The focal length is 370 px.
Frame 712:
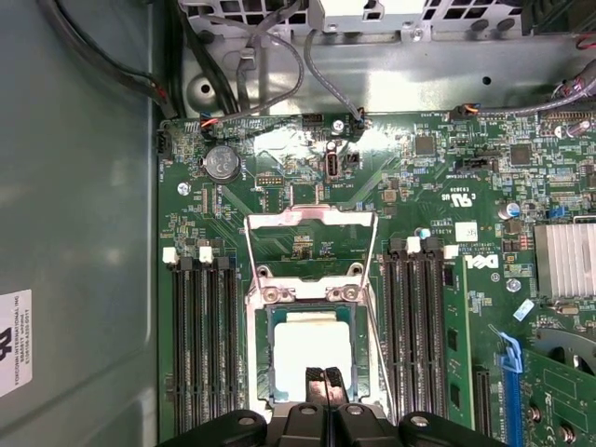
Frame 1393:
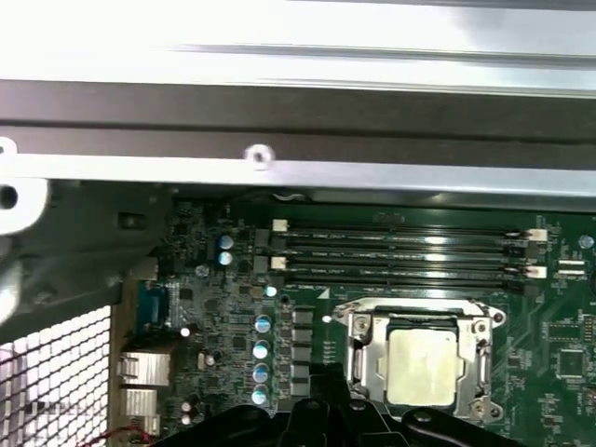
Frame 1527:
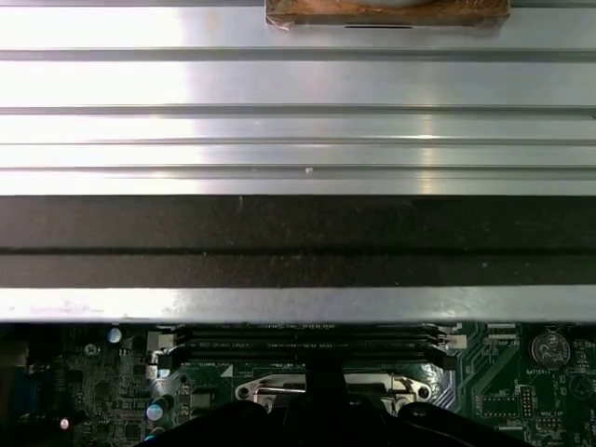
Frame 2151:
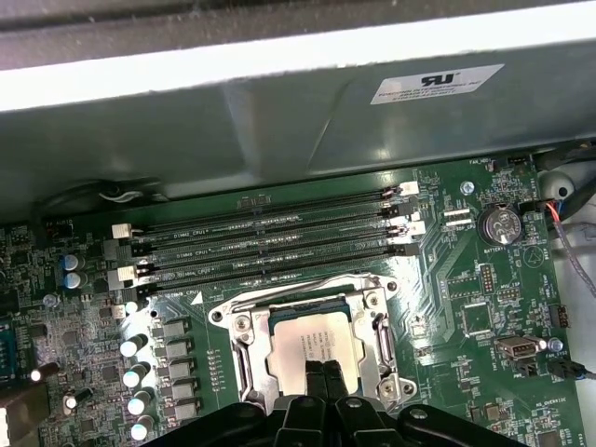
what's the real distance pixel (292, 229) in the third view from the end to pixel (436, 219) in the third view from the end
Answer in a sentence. The distance from pixel (292, 229) in the third view from the end to pixel (436, 219) in the third view from the end is 85 millimetres.
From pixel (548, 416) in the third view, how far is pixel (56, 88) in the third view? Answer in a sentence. From pixel (548, 416) in the third view to pixel (56, 88) in the third view it is 352 millimetres.
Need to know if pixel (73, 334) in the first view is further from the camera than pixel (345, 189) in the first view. nope
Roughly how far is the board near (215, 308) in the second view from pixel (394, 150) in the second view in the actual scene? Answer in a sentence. Pixel (394, 150) in the second view lies at a distance from the board near (215, 308) in the second view of about 173 millimetres.
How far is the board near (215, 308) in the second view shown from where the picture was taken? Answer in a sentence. Relative to the camera, the board near (215, 308) in the second view shown sits at a depth of 217 millimetres.
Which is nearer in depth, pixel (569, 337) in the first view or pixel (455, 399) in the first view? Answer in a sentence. Looking at pixel (569, 337) in the first view and pixel (455, 399) in the first view, what sits nearer the lens is pixel (569, 337) in the first view.
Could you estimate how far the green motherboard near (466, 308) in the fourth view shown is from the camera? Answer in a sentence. The distance between the lens and the green motherboard near (466, 308) in the fourth view shown is 203 millimetres.
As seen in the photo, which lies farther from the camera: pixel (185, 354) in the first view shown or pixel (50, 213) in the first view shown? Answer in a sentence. For pixel (185, 354) in the first view shown versus pixel (50, 213) in the first view shown, the deeper object is pixel (185, 354) in the first view shown.
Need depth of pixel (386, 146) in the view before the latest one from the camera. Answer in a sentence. Seen from the camera, pixel (386, 146) in the view before the latest one lies at a depth of 238 millimetres.
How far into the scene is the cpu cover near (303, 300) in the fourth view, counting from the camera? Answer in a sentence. The cpu cover near (303, 300) in the fourth view is at a depth of 193 millimetres.
